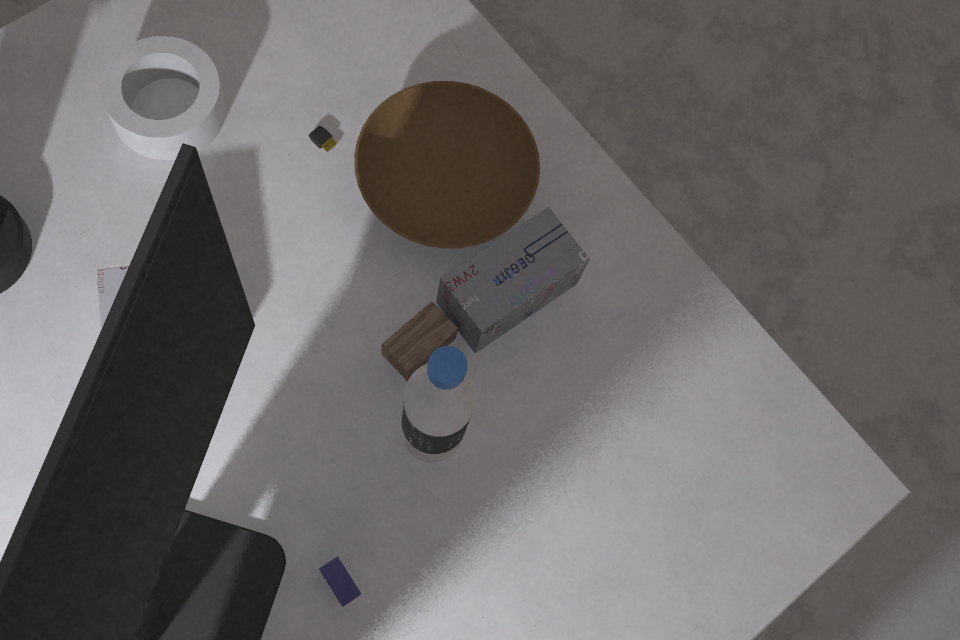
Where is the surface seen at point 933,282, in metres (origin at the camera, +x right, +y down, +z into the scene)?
(0.883, -0.073, 2.082)

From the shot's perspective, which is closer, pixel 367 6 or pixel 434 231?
pixel 434 231

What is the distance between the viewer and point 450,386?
811 millimetres

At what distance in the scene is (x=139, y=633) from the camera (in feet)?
2.905

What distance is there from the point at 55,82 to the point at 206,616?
1.862 ft

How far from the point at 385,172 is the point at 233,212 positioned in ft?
0.521

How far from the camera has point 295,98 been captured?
1.125 m

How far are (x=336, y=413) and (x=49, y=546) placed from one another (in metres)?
0.462

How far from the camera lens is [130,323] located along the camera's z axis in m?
0.592

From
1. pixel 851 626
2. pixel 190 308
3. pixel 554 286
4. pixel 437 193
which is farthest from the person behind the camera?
pixel 851 626

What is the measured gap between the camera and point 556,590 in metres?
0.989

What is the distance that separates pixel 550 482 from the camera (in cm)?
102.1

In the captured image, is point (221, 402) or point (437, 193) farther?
point (437, 193)

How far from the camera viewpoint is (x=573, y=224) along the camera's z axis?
1.109 meters

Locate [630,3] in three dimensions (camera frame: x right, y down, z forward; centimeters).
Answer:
(31.3, -65.8, 222.2)

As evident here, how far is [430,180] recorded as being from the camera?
1105 millimetres

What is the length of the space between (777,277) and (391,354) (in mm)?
1238
